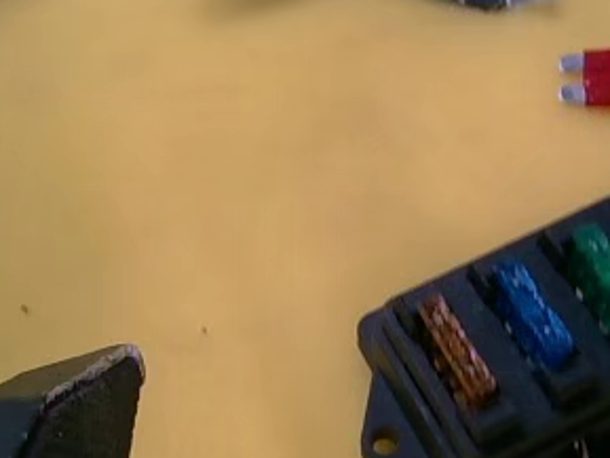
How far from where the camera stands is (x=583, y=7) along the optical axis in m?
0.212

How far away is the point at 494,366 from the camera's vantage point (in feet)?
0.462

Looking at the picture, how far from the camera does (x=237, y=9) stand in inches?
8.77

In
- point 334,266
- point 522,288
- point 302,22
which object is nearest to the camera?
point 522,288

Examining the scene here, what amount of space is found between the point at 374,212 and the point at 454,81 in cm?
4.2

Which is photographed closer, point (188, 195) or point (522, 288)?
point (522, 288)

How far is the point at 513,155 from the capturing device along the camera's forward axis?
0.189 meters

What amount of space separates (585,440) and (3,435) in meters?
0.106

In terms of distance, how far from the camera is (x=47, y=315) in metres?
0.177

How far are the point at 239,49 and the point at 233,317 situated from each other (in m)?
0.076

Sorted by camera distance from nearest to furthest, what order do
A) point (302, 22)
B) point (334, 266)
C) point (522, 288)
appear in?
point (522, 288) → point (334, 266) → point (302, 22)

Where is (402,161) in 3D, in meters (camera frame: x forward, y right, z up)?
(0.191, 0.022, 0.015)

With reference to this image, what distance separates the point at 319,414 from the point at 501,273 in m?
0.045

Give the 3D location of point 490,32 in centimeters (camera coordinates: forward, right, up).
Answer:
(21.0, 4.7, 4.9)

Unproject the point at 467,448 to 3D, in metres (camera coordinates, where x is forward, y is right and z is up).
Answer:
(0.133, 0.027, -0.036)

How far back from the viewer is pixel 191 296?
177 millimetres

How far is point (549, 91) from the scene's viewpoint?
198 millimetres

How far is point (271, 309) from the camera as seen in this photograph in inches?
6.82

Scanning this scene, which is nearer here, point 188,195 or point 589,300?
point 589,300

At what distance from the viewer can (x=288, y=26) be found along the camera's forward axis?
0.714 feet

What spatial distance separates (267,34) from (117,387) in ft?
0.456

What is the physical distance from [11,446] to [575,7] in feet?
0.610
